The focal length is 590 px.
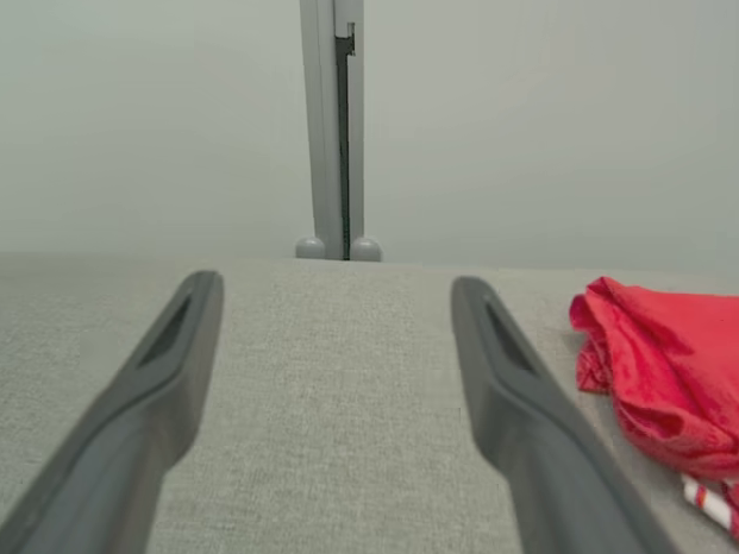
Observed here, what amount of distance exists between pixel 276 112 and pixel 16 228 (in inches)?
17.15

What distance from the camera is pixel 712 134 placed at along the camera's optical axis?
0.63 metres

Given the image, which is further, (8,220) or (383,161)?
(8,220)

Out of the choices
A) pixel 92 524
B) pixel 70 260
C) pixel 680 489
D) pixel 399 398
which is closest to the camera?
pixel 92 524

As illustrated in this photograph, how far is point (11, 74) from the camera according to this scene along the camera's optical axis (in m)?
0.68

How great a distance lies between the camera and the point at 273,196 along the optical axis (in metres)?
0.73

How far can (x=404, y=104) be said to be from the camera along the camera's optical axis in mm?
653

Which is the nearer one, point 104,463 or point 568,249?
point 104,463

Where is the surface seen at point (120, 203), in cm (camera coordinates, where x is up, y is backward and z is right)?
(9.9, -75.6, -33.5)

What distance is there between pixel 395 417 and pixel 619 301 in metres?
0.15

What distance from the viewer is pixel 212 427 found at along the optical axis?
28.1 cm

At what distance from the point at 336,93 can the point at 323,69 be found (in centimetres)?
3.2

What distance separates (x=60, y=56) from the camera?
26.11 inches

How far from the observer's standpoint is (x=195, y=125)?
0.69 metres

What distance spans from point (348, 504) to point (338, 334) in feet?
0.41

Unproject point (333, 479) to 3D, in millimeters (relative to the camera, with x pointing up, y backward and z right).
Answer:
(-89, -256, -16)

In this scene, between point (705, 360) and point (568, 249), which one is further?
point (568, 249)

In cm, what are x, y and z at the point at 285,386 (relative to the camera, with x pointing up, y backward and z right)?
(-5.8, -30.6, -4.6)

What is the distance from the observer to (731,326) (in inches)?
12.72

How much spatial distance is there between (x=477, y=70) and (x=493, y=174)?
12.1cm

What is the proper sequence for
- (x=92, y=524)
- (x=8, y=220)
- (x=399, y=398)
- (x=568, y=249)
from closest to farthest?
1. (x=92, y=524)
2. (x=399, y=398)
3. (x=568, y=249)
4. (x=8, y=220)

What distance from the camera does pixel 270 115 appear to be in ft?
2.21

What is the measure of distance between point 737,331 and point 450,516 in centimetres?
19.5
